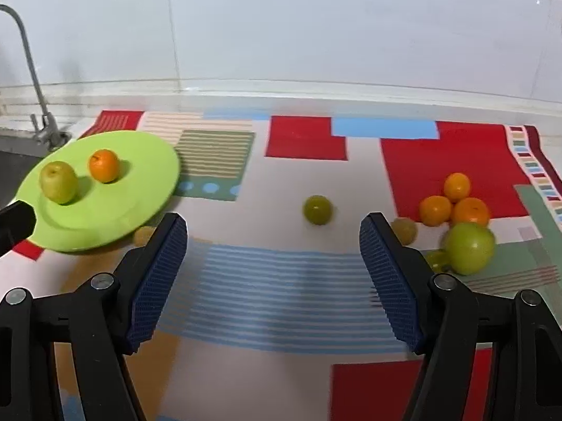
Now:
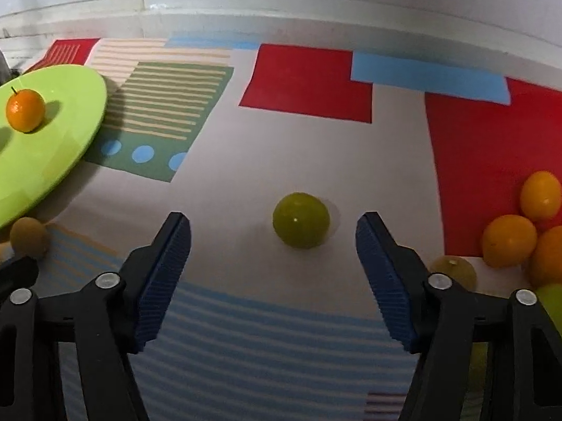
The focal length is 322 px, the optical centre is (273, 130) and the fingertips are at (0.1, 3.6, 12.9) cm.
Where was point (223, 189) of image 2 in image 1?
[268, 201]
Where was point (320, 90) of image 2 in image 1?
[314, 143]
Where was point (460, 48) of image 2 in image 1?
[404, 107]
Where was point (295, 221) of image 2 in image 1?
[316, 208]
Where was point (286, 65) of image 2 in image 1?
[290, 129]
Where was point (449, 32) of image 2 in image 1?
[397, 97]
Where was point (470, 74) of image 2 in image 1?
[411, 123]
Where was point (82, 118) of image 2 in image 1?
[162, 169]
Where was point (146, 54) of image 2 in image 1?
[188, 124]
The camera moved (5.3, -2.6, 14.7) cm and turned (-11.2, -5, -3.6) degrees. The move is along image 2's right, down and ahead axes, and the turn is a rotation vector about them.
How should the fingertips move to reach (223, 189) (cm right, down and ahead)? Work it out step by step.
Same point in image 1: (268, 201)
Lens distortion: small
Corrected for the turn = (268, 201) rotated by (11.2, 5, 3.6) degrees = (294, 137)
Shift in x = 294 - 223 = 71 px
Pixels from centre = 294 - 273 = 21 px
Depth = (focal length · move right - pixels from centre · move ahead) / shift = (322 · 5.3 - 21 · 14.7) / 71 = (1706.6 - 308.7) / 71 = 1397.9 / 71 = 19.7 cm
Right of the camera = (x - centre x) · depth / focal length = (223 - 273) · 19.7 / 322 = -3.1 cm
Down from the camera = (y - centre y) · depth / focal length = (189 - 130) · 19.7 / 322 = 3.6 cm
From the fingertips = (right, down, depth) - fingertips = (-3.1, 3.6, 19.7) - (0.1, 3.6, 12.9) = (-3.2, 0.0, 6.8) cm
Between the fingers? no
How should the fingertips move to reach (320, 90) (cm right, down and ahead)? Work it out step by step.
Same point in image 1: (314, 143)
Lens distortion: small
Corrected for the turn = (314, 143) rotated by (11.2, 5, 3.6) degrees = (345, 83)
Shift in x = 345 - 320 = 25 px
Pixels from centre = 345 - 273 = 72 px
Depth = (focal length · move right - pixels from centre · move ahead) / shift = (322 · 5.3 - 72 · 14.7) / 25 = (1706.6 - 1058.4) / 25 = 648.2 / 25 = 25.9 cm
Right of the camera = (x - centre x) · depth / focal length = (320 - 273) · 25.9 / 322 = 3.8 cm
Down from the camera = (y - centre y) · depth / focal length = (90 - 130) · 25.9 / 322 = -3.2 cm
From the fingertips = (right, down, depth) - fingertips = (3.8, -3.2, 25.9) - (0.1, 3.6, 12.9) = (3.7, -6.8, 13.0) cm
Between the fingers? no
